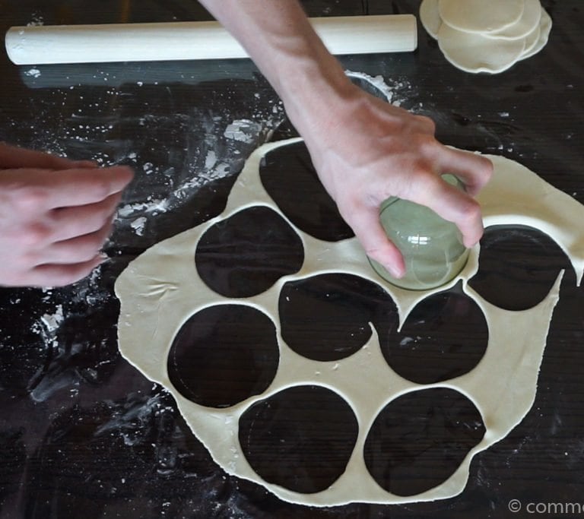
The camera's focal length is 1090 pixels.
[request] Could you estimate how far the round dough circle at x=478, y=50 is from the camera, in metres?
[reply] 0.961 m
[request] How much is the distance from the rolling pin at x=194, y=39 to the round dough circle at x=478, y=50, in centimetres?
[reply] 24.9 cm
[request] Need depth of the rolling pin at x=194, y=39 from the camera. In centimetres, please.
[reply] 95.3 cm
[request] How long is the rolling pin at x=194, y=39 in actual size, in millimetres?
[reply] 358 mm
